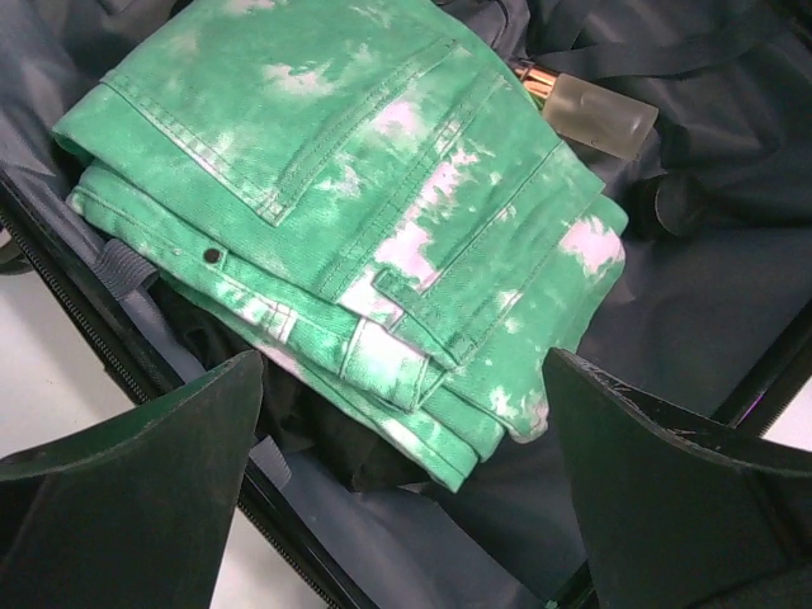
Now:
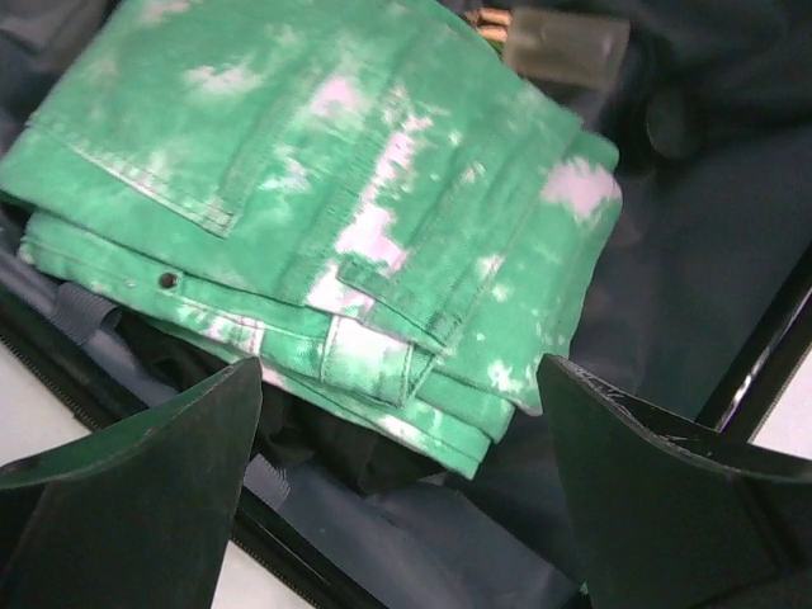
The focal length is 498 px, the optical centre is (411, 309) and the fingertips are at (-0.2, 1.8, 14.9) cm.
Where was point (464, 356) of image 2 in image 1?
[471, 377]
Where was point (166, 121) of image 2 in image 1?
[240, 107]
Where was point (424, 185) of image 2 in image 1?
[461, 215]
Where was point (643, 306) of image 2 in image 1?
[629, 361]
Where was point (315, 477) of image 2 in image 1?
[311, 468]
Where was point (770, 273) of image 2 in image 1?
[747, 351]
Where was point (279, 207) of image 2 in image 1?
[330, 208]
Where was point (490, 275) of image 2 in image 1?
[507, 308]
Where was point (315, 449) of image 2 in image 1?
[315, 440]
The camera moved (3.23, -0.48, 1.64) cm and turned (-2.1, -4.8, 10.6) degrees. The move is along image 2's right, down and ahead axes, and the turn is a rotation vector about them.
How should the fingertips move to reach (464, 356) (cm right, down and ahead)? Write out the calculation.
Match in image 1: (471, 377)
Lens distortion: small
Corrected for the turn = (471, 377) rotated by (2.1, 4.8, -10.6) degrees = (523, 343)
Parallax in x = 523 - 464 = 59 px
Pixels from centre = 523 - 411 = 112 px
Depth = (focal length * move right - pixels from centre * move ahead) / parallax = (498 * 3.23 - 112 * 1.64) / 59 = (1608.54 - 183.68) / 59 = 1424.86 / 59 = 24.2 cm
Right of the camera = (x - centre x) * depth / focal length = (464 - 411) * 24.2 / 498 = 2.6 cm
Down from the camera = (y - centre y) * depth / focal length = (356 - 309) * 24.2 / 498 = 2.3 cm
Offset = (right, down, depth) - fingertips = (2.6, 2.3, 24.2) - (-0.2, 1.8, 14.9) = (2.8, 0.5, 9.3) cm
If I closed now, would that point be between the fingertips? no
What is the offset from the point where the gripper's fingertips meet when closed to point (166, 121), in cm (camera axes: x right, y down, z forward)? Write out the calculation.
Match in image 1: (240, 107)
Lens distortion: small
Corrected for the turn = (240, 107) rotated by (2.1, 4.8, -10.6) degrees = (248, 122)
Parallax in x = 248 - 166 = 82 px
Pixels from centre = 248 - 411 = -163 px
Depth = (focal length * move right - pixels from centre * move ahead) / parallax = (498 * 3.23 - (-163) * 1.64) / 82 = (1608.54 - (-267.32)) / 82 = 1875.86 / 82 = 22.9 cm
Right of the camera: about -11.4 cm
Down from the camera: about -8.8 cm
Offset = (right, down, depth) - fingertips = (-11.4, -8.8, 22.9) - (-0.2, 1.8, 14.9) = (-11.2, -10.6, 8.0) cm
If I closed now, would that point be between the fingertips? no
